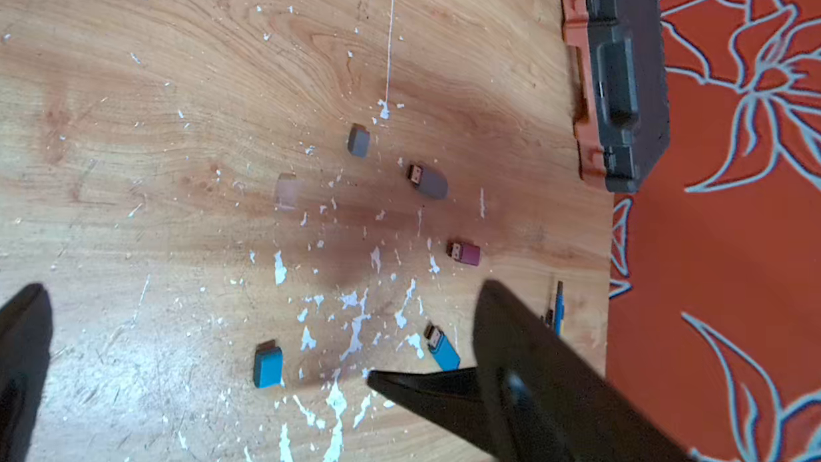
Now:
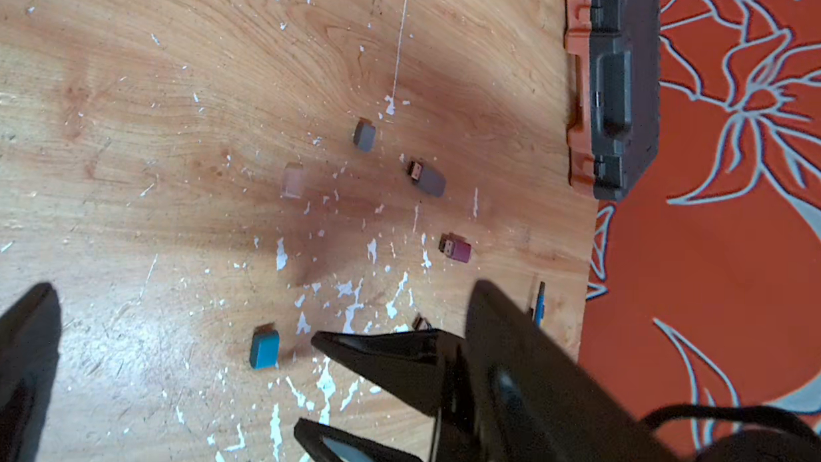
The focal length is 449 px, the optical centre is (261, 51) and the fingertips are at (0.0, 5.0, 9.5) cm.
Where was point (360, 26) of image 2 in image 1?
[347, 32]
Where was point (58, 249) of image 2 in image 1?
[46, 276]
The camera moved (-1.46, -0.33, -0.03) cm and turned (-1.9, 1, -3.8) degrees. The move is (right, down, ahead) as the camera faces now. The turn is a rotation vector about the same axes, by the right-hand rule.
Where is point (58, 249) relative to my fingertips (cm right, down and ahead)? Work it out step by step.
Same point in image 1: (46, 276)
Lens distortion: small
Corrected for the turn = (46, 276) rotated by (1.9, -1, 3.8) degrees = (26, 245)
Parallax in x = 26 − 58 = -32 px
Pixels from centre = 26 − 261 = -235 px
Depth = (focal length × move right − pixels from centre × move ahead) / parallax = (449 × (-1.46) − (-235) × (-0.03)) / (-32) = (-655.54 − 7.05) / (-32) = -662.59 / (-32) = 20.7 cm
Right of the camera ≈ -9.4 cm
Down from the camera ≈ 8.6 cm
Offset = (right, down, depth) − fingertips = (-9.4, 8.6, 20.7) − (0.0, 5.0, 9.5) = (-9.4, 3.6, 11.2) cm
Is that point where the fingertips would close? no
